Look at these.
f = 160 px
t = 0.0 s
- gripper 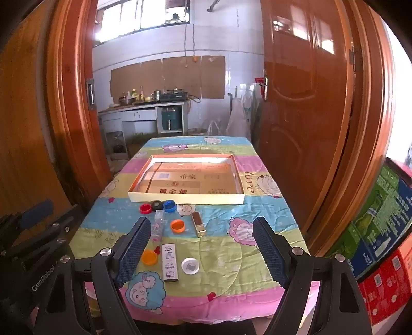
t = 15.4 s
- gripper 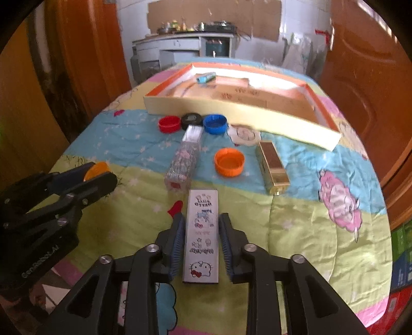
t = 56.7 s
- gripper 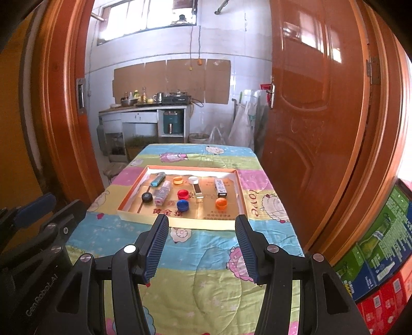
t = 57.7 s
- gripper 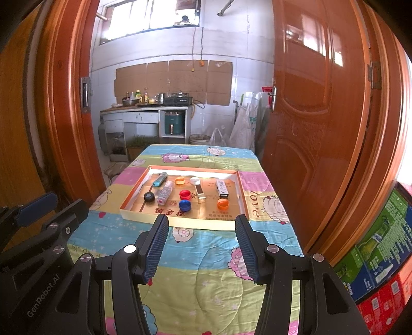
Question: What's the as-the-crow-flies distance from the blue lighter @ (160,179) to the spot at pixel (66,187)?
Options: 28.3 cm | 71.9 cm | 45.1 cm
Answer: 28.3 cm

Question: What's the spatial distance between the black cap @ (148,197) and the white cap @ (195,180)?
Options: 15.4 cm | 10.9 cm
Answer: 15.4 cm

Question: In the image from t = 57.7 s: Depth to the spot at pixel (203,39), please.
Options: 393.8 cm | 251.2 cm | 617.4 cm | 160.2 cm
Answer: 160.2 cm

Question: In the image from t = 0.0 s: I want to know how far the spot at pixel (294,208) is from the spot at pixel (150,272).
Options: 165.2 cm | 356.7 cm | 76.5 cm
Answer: 76.5 cm

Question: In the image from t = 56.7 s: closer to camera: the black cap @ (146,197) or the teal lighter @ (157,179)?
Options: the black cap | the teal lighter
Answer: the black cap

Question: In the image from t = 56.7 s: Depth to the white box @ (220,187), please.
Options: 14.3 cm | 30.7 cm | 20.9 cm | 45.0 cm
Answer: 45.0 cm

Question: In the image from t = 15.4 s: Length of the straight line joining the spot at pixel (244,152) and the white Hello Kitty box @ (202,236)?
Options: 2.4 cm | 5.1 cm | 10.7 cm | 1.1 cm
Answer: 10.7 cm

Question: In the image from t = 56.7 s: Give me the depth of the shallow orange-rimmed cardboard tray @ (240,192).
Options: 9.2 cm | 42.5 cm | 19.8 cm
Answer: 42.5 cm

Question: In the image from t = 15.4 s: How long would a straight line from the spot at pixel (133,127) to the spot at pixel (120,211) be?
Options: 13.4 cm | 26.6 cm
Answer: 13.4 cm

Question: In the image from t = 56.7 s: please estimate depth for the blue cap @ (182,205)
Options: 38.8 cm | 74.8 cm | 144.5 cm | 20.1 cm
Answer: 38.8 cm

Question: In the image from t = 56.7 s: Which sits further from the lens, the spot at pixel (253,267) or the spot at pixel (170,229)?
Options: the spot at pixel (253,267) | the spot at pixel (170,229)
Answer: the spot at pixel (170,229)

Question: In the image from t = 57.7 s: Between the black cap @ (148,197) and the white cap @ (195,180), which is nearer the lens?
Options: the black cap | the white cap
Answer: the black cap

